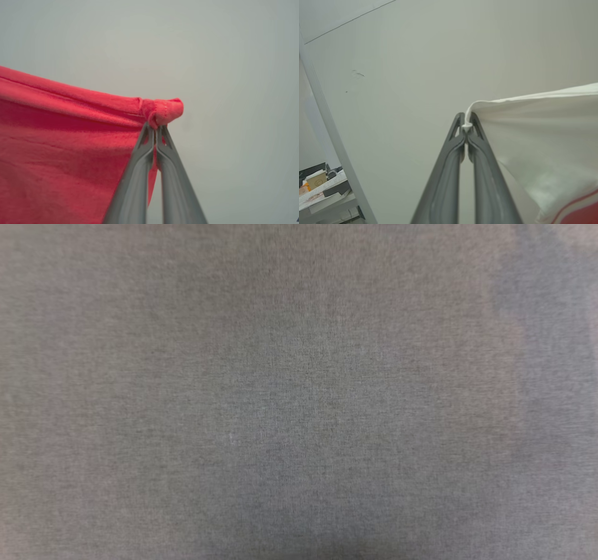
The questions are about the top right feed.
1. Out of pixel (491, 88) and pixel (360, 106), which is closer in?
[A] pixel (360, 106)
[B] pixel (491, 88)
[B] pixel (491, 88)
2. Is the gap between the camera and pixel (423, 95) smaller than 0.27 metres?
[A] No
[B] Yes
[A] No
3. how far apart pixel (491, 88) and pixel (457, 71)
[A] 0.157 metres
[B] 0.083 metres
[B] 0.083 metres
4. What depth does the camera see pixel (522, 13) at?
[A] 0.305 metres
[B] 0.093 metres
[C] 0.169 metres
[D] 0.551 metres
[A] 0.305 metres
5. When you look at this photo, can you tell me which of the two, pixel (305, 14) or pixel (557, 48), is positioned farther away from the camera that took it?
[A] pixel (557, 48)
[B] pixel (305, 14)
[B] pixel (305, 14)
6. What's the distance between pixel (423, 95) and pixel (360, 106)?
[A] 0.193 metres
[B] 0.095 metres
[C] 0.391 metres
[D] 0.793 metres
[A] 0.193 metres
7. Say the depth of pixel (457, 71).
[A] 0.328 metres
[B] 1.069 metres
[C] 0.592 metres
[A] 0.328 metres
